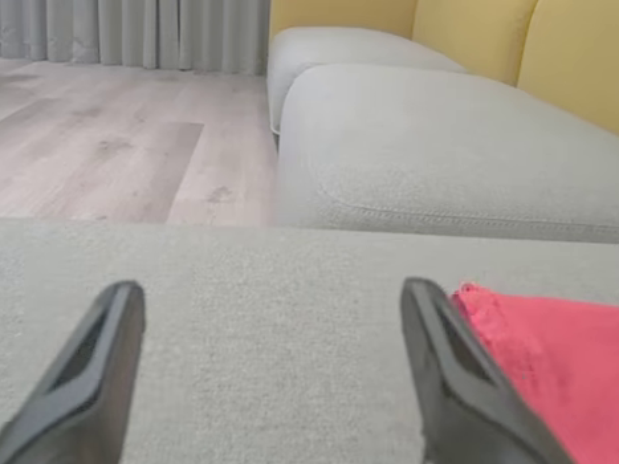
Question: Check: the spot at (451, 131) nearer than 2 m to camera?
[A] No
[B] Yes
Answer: B

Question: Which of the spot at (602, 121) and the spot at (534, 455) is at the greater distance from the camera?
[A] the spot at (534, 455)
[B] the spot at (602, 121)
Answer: B

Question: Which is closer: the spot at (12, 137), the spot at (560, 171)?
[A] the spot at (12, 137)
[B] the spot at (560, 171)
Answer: B

